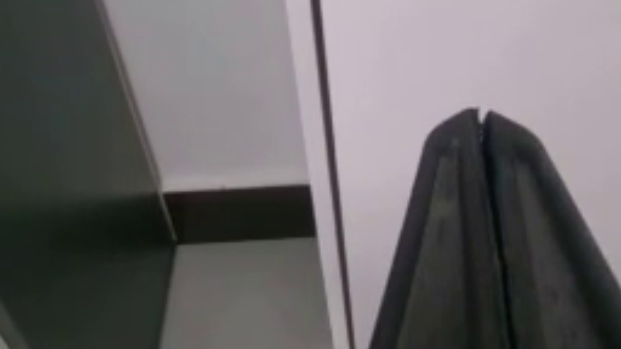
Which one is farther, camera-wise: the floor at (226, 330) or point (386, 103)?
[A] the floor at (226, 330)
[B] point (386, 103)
A
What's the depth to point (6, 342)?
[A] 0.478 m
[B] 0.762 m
A
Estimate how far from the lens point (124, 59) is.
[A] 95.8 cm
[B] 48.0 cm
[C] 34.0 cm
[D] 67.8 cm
D
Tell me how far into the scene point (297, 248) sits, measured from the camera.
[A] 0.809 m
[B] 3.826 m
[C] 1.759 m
A
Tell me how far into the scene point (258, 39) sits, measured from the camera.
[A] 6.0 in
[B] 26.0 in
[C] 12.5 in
B
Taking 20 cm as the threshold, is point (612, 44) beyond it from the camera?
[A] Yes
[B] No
A
